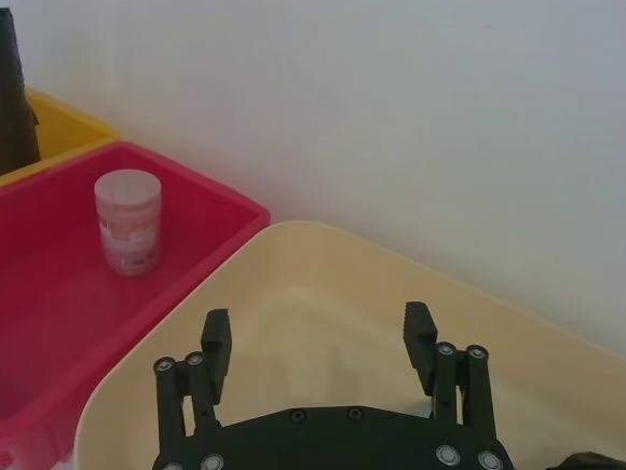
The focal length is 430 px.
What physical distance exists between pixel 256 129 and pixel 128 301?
0.621 feet

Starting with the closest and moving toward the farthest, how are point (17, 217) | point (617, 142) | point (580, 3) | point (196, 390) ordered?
1. point (196, 390)
2. point (580, 3)
3. point (617, 142)
4. point (17, 217)

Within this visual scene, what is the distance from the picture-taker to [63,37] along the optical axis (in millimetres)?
452

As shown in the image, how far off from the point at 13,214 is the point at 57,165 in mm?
53

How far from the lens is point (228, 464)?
99mm

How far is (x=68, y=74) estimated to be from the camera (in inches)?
18.72

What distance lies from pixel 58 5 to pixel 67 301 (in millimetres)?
323

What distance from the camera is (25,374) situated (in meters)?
0.28

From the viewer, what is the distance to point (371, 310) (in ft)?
1.17

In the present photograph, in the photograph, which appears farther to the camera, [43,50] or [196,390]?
[43,50]

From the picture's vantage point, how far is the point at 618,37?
0.24 metres

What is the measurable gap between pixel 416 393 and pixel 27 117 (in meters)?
0.41

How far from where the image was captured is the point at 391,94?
32.0cm

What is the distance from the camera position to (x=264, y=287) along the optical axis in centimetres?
36.3

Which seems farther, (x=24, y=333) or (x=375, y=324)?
(x=375, y=324)

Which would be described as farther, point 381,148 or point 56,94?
point 56,94

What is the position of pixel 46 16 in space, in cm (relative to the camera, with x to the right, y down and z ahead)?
(-29.0, -23.8, 44.8)

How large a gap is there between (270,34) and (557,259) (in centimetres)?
28.5

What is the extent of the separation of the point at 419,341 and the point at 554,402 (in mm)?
231

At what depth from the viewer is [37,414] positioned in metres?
0.20

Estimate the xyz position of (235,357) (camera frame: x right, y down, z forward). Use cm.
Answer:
(-5.8, 9.2, 31.9)

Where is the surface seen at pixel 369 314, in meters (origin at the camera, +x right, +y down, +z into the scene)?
(0.047, 0.067, 0.359)

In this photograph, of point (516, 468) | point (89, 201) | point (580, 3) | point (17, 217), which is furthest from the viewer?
point (89, 201)
